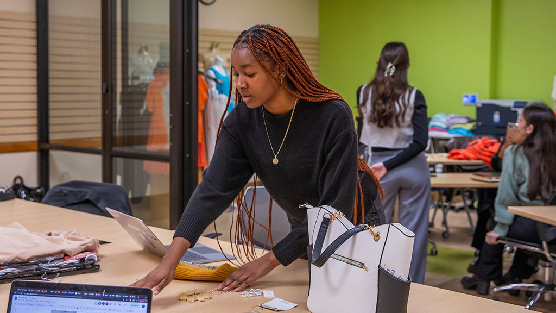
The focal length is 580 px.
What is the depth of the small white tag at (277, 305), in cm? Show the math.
Opposite edges: (258, 306), (297, 305)
True size ~ 10.0 cm
Apparent size = sqrt((297 - 258)**2 + (306 - 305)**2) = 39 px
Depth = focal length * true size / apparent size = 580 * 10.0 / 39 = 148.7 cm
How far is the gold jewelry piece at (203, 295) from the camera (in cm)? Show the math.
Opposite edges: (178, 295), (229, 291)
True size ~ 13.9 cm
Apparent size = sqrt((229 - 178)**2 + (295 - 291)**2) = 51 px
Depth = focal length * true size / apparent size = 580 * 13.9 / 51 = 158.1 cm
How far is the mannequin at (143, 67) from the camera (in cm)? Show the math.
Opposite edges: (141, 44), (141, 83)
True size ~ 31.4 cm
Apparent size = 83 - 44 = 39 px
Depth = focal length * true size / apparent size = 580 * 31.4 / 39 = 467.0 cm
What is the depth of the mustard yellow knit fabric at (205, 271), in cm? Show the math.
Opposite edges: (175, 269), (235, 270)
True size ~ 17.6 cm
Apparent size = sqrt((235 - 175)**2 + (270 - 269)**2) = 60 px
Depth = focal length * true size / apparent size = 580 * 17.6 / 60 = 170.1 cm
